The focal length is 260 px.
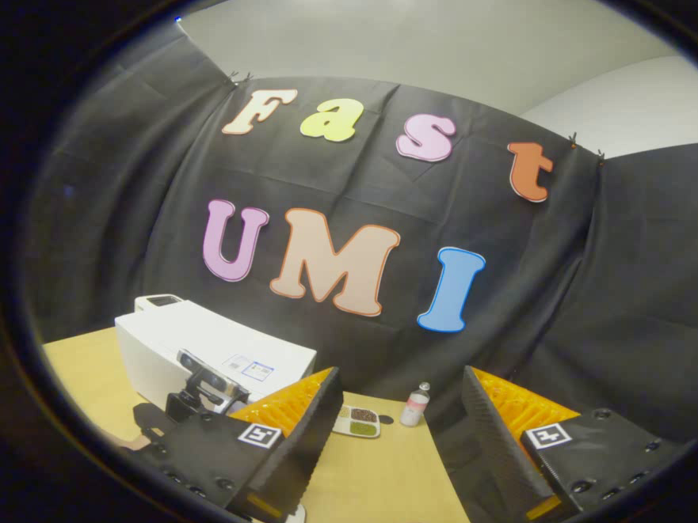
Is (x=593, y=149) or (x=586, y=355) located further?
(x=593, y=149)

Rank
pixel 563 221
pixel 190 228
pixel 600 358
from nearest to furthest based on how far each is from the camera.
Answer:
1. pixel 600 358
2. pixel 563 221
3. pixel 190 228

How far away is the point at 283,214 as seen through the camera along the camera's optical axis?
2.707 ft

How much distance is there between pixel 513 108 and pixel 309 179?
215.8 cm

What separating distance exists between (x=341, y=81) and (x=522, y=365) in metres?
1.468

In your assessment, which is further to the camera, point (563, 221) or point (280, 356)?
point (563, 221)

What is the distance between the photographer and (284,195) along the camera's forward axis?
827 mm

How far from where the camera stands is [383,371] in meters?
0.772

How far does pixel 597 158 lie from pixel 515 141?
0.453 metres

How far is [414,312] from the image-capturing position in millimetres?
751

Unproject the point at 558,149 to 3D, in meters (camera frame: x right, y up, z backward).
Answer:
(0.795, 0.532, -0.657)

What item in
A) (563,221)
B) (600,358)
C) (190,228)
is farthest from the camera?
(190,228)

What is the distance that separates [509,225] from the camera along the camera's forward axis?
27.56 inches

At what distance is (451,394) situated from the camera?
0.734 metres

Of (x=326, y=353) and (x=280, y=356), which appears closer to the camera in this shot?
(x=280, y=356)

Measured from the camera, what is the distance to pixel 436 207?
0.739 m

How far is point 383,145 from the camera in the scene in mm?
776

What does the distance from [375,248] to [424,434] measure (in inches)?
26.68

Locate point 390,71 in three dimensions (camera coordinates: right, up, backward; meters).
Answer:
(0.226, 1.866, -1.590)

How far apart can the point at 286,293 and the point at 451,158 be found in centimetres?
74.3

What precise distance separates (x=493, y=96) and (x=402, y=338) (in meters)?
2.333

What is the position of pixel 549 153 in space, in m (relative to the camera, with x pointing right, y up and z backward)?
(0.738, 0.491, -0.665)

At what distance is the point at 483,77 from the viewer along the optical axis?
1.335m
